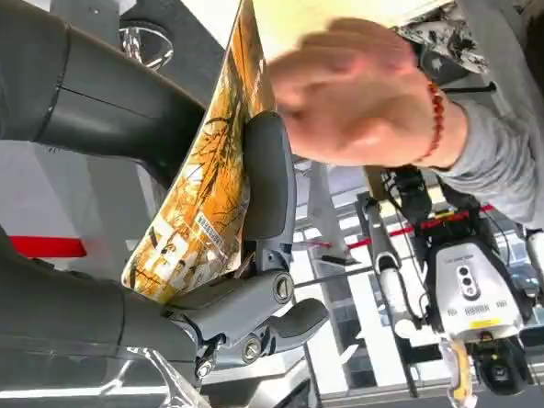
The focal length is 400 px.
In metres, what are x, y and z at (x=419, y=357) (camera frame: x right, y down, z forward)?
(1.726, 1.814, 4.779)

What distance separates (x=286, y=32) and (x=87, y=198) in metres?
0.688

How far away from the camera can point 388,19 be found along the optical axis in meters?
0.533

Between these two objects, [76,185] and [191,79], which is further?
[191,79]

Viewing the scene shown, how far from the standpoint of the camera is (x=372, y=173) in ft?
7.160

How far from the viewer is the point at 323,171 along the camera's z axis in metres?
3.299

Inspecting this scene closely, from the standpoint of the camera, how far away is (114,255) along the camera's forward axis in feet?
3.056

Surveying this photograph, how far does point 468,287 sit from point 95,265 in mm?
1369

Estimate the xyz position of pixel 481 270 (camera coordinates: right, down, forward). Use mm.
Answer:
(805, 259, 1593)

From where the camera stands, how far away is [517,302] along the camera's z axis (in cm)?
156.3

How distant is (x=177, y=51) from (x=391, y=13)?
1277 mm

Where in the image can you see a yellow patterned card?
(205,197)

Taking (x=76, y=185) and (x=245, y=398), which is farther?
(x=245, y=398)

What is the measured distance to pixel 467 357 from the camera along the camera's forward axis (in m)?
1.618

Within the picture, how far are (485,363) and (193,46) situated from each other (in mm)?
1772

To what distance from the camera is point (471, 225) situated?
1710 mm

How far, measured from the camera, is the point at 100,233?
93.6 cm
